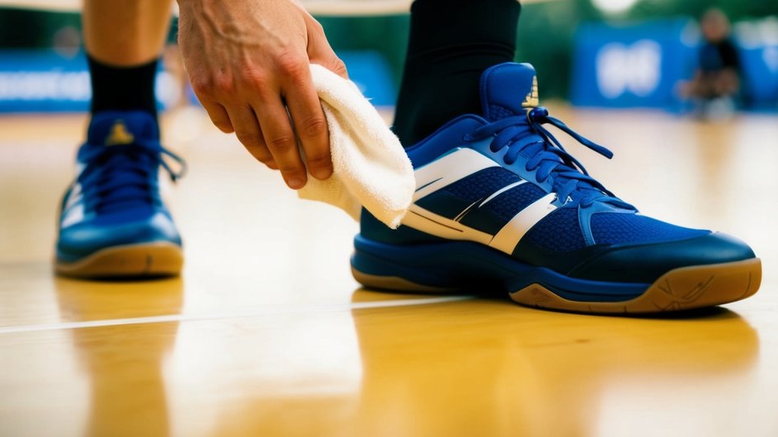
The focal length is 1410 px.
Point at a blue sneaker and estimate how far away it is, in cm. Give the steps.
Position in the image: (540, 223)
Edge pixels: (365, 214), (758, 284)
Size in the image = sqrt((758 - 365)**2 + (284 - 214)**2) = 399 px
Real size ~ 29.4 cm
Distance from the camera = focal length * real size / size in the image = 1410 * 29.4 / 399 = 103.9 cm
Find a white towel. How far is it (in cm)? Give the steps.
Position in the image: (360, 156)
Edge pixels: (318, 65), (391, 228)
Size in the image = sqrt((391 - 318)**2 + (228 - 65)**2) = 179 px
Real size ~ 11.5 cm
Distance from the camera = focal length * real size / size in the image = 1410 * 11.5 / 179 = 90.6 cm
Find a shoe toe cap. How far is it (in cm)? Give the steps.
Position in the image: (661, 258)
Edge pixels: (568, 274), (751, 248)
Size in the image = sqrt((751 - 568)**2 + (274 - 248)**2) = 185 px
Real size ~ 12.8 cm
Distance from the camera = focal length * real size / size in the image = 1410 * 12.8 / 185 = 97.6 cm
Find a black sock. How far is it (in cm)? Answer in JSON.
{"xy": [451, 58], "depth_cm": 109.1}
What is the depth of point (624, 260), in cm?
98.2
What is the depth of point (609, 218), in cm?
101.5
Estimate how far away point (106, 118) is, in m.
1.274
